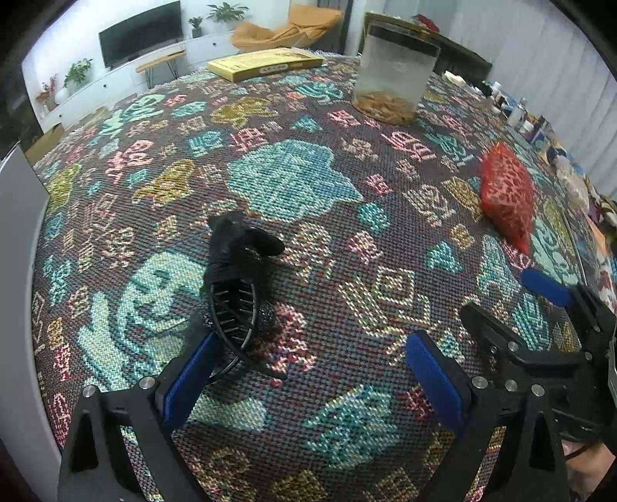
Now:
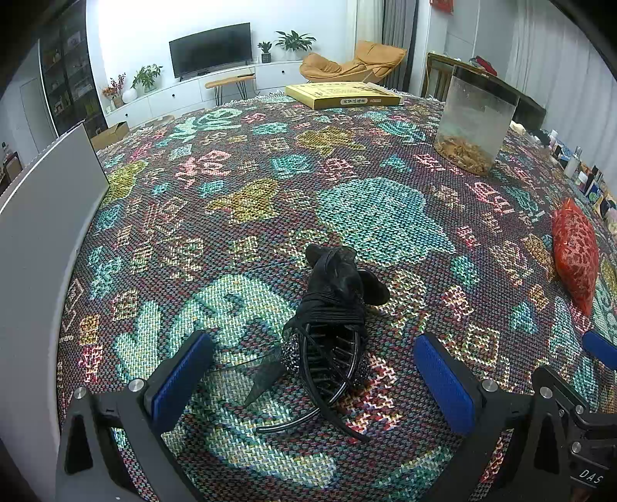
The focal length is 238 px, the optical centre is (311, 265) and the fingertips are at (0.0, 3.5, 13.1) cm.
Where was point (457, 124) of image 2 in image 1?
[377, 79]
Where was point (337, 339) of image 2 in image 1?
[241, 292]
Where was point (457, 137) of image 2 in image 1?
[378, 92]
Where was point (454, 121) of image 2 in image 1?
[373, 76]
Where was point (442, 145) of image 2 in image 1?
[358, 100]
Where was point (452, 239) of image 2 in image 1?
[360, 188]
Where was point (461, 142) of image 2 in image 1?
[381, 96]
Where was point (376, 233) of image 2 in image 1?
[281, 192]
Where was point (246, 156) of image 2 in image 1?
[166, 141]
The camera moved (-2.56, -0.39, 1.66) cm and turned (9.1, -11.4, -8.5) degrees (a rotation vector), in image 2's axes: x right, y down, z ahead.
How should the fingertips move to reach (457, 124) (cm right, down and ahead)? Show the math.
In image 1: (377, 79)
Lens distortion: too large to triangulate
Estimated depth ≈ 19.1 cm
Right of the camera ≈ 16.1 cm
Down from the camera ≈ -15.5 cm
Offset = (right, down, depth) - fingertips = (16.1, -15.5, 19.1) - (0.0, 3.5, 13.1) = (16.1, -19.0, 6.0) cm
Would the fingertips close on that exact spot? no
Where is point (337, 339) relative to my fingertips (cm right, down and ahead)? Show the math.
In image 1: (241, 292)
Lens distortion: small
Without the rotation = (241, 292) rotated by (-9.1, 11.4, 8.5) degrees = (283, 322)
Parallax in x = 283 - 337 = -54 px
Pixels from centre = 283 - 311 = -28 px
Depth = (focal length × move right - pixels from centre × move ahead) / parallax = (238 × (-2.56) - (-28) × 1.66) / (-54) = (-609.28 - (-46.48)) / (-54) = -562.8 / (-54) = 10.4 cm
Right of the camera = (x - centre x) × depth / focal length = (337 - 311) × 10.4 / 238 = 1.1 cm
Down from the camera = (y - centre y) × depth / focal length = (339 - 265) × 10.4 / 238 = 3.2 cm
Offset = (right, down, depth) - fingertips = (1.1, 3.2, 10.4) - (0.0, 3.5, 13.1) = (1.1, -0.3, -2.7) cm
Would the fingertips close on that exact spot? maybe
